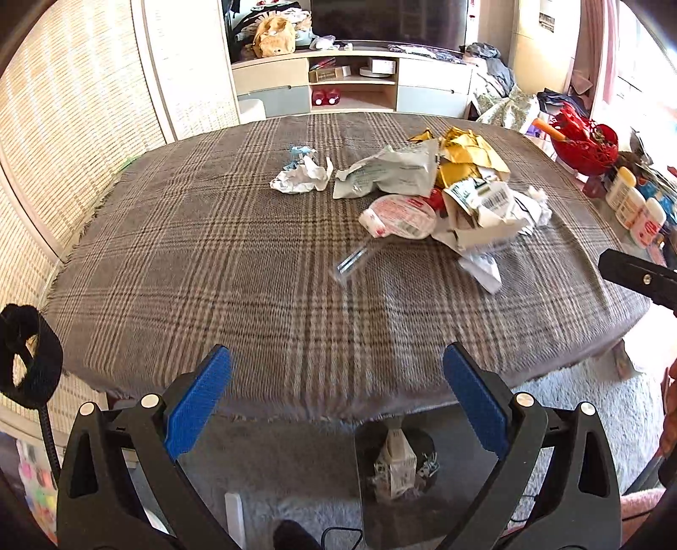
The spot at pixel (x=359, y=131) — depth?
~41.2cm
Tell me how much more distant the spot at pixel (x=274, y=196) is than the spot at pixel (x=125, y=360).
~12.5cm
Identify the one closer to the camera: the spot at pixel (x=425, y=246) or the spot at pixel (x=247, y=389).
the spot at pixel (x=247, y=389)
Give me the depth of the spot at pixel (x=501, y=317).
~19.4cm
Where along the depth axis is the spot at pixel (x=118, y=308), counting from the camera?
~20.8cm
